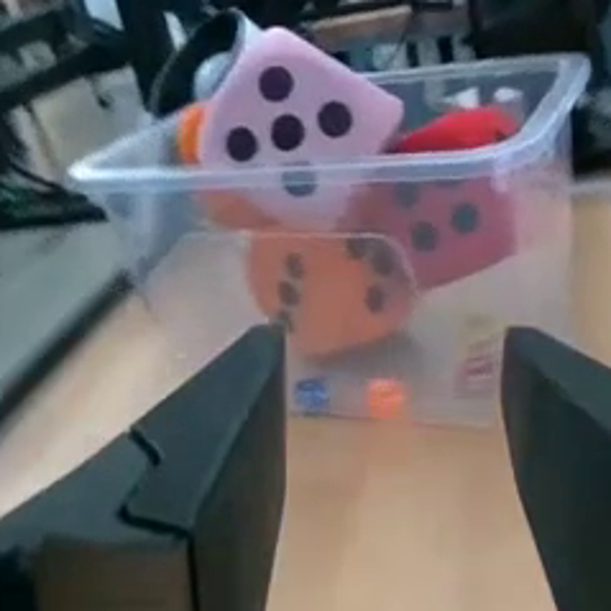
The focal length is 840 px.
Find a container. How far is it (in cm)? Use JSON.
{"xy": [231, 274], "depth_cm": 38.7}
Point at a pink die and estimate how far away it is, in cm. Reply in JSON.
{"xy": [297, 113], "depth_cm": 39.7}
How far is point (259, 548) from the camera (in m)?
0.085
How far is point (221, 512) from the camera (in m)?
0.066
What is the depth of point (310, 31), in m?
2.048
